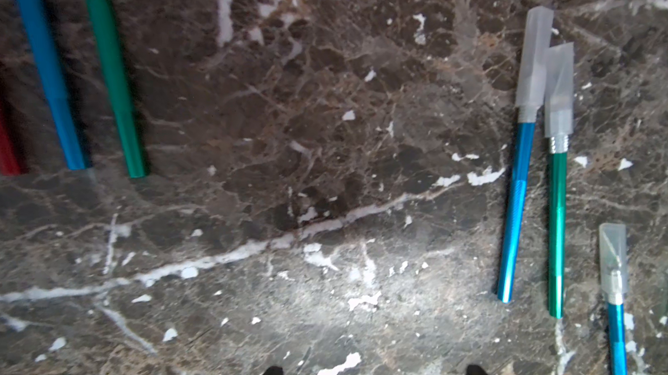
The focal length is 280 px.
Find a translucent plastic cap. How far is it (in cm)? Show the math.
Location: (612, 231)
Edges: (611, 223), (615, 304)
Apparent span = √((615 - 611)² + (304 - 223)²) = 81 px
True span ≈ 4.8 cm
Depth = focal length · true span / apparent span = 280 · 4.8 / 81 = 16.6 cm
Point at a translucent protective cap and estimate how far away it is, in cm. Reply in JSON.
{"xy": [559, 56], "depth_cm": 13.5}
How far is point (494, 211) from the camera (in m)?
0.16
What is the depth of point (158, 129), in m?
0.13
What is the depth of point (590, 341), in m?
0.19
